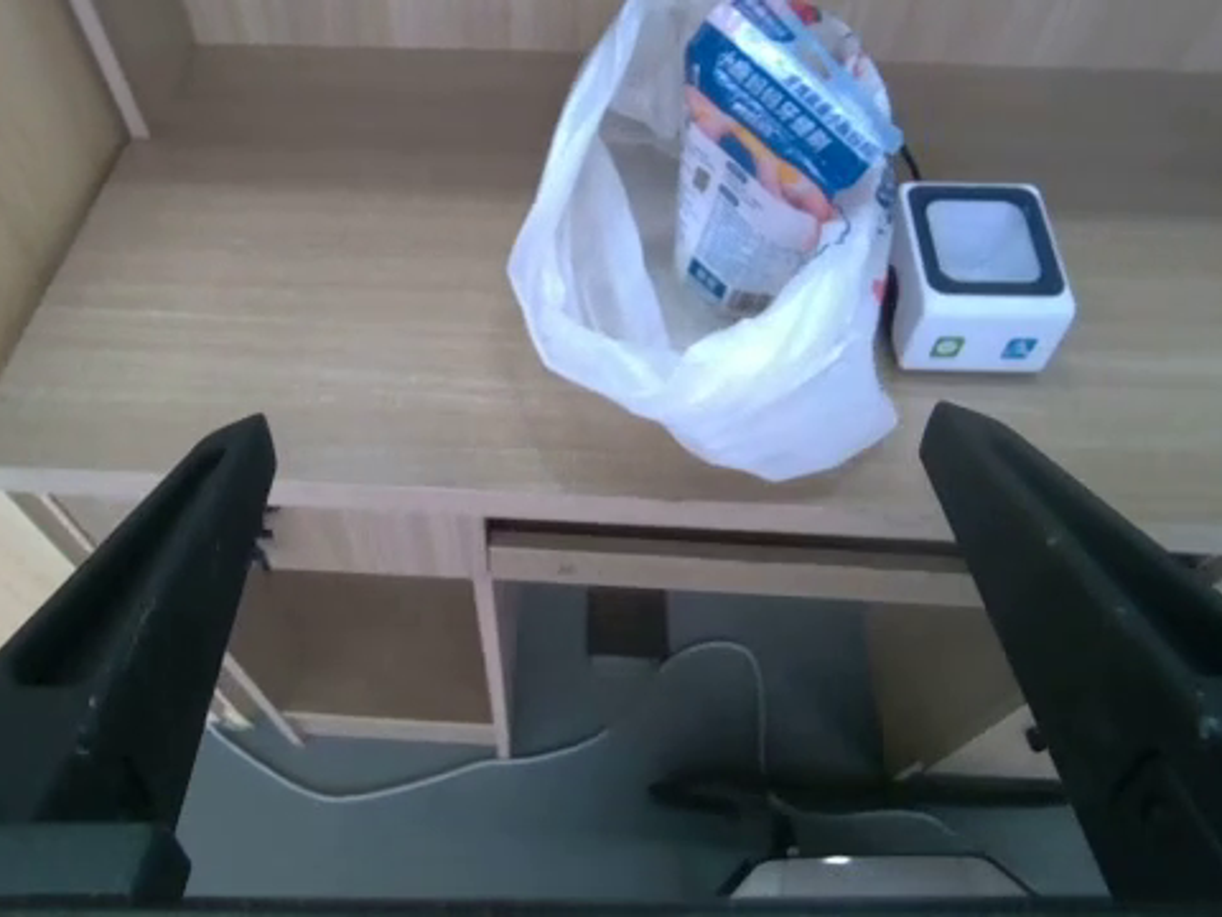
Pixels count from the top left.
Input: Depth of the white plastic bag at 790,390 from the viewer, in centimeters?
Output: 43.8 centimetres.
